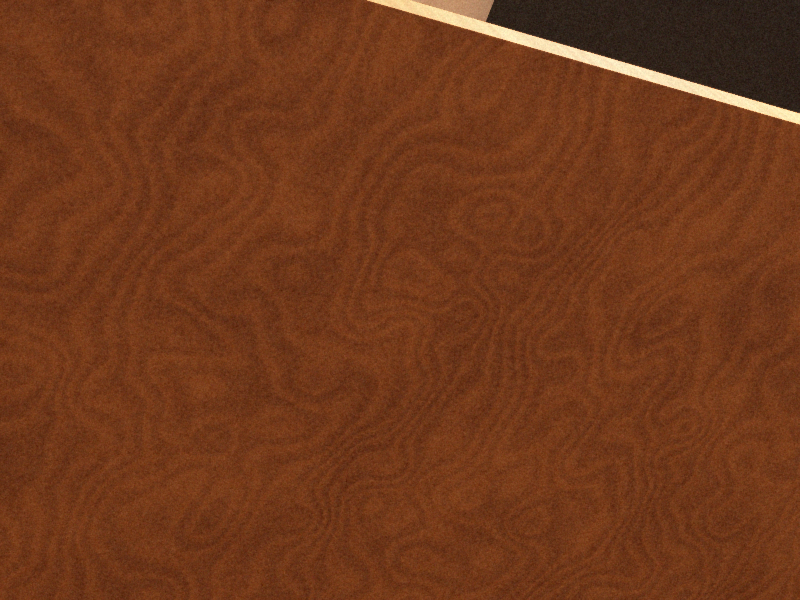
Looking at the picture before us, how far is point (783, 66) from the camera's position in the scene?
626 millimetres

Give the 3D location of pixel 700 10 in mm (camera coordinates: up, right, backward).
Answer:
(147, 152, -634)

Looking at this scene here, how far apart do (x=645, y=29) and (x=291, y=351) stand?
0.266 metres

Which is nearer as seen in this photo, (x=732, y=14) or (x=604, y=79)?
(x=604, y=79)

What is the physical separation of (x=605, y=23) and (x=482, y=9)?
0.075 meters

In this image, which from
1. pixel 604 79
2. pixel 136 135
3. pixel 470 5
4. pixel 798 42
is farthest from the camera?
pixel 470 5

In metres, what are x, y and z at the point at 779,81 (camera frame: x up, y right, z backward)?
(0.110, 0.191, -0.629)

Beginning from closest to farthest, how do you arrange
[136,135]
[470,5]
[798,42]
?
[136,135] → [798,42] → [470,5]

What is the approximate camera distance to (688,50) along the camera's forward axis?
2.106 ft

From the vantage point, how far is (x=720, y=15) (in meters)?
0.631

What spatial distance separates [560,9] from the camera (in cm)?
66.2

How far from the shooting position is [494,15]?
67.6 centimetres

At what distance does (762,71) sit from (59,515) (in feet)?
1.310

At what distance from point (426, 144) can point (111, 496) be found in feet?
0.664

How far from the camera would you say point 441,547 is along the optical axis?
609mm

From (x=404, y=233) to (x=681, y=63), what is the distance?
21.8cm

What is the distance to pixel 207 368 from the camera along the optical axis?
517 millimetres

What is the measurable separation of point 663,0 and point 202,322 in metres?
0.301

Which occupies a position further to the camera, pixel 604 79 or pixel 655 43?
pixel 655 43

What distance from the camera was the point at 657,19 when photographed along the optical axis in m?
0.644

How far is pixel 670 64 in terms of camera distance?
2.124 ft

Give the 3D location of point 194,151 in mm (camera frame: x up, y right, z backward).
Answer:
(55, -76, -466)
